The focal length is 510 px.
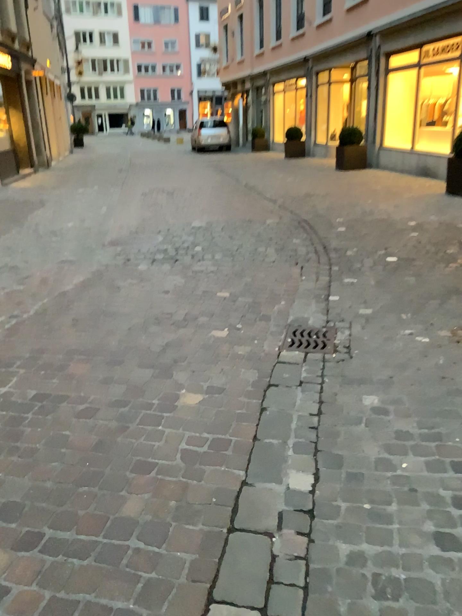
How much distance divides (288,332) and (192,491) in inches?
64.7

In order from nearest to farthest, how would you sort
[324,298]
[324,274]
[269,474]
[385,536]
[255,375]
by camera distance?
[385,536], [269,474], [255,375], [324,298], [324,274]

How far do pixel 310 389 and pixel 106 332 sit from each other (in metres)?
1.47

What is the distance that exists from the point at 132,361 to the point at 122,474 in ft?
3.38

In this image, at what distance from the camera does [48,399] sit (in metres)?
2.58

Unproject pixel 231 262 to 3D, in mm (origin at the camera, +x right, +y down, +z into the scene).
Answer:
(10, -365, 4781)

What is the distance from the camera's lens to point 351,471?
1.99 meters

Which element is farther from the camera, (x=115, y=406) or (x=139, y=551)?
(x=115, y=406)

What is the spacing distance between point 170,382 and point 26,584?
4.25 feet

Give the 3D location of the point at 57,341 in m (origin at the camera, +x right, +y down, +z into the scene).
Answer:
(-1.11, 0.26, 3.28)

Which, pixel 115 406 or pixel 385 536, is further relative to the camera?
pixel 115 406

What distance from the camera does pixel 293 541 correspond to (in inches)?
65.4

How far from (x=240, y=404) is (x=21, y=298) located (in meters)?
2.50

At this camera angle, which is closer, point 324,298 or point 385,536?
point 385,536

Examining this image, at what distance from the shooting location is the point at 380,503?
1.81m

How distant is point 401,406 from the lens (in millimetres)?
2416

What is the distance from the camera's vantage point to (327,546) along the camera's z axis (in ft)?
5.38

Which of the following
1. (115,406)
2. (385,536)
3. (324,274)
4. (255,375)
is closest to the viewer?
(385,536)

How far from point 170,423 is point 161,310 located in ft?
5.03

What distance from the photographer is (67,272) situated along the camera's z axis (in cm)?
474

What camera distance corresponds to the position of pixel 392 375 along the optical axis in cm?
273

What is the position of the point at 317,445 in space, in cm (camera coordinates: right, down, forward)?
(37, 61, 218)

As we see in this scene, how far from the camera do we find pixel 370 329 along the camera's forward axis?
3.37 meters
